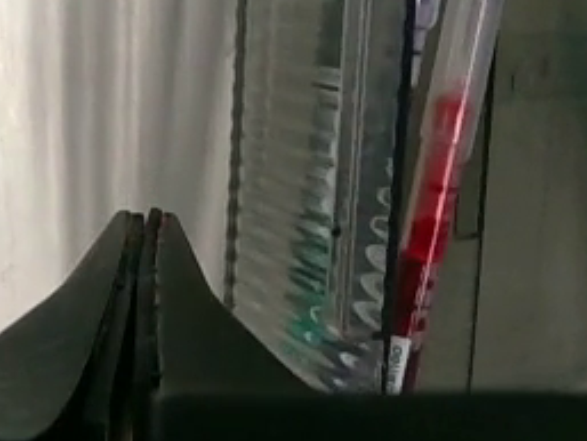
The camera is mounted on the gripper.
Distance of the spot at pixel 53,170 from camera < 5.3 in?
No.
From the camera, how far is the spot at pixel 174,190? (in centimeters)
Approx. 24.1 cm.
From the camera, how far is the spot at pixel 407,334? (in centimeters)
Approx. 20.8 cm.
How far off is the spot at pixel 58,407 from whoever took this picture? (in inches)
Approx. 2.8 in.
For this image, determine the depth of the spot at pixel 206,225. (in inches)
Approx. 9.8 in.
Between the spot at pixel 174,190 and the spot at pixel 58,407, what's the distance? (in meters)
Approx. 0.173 m.
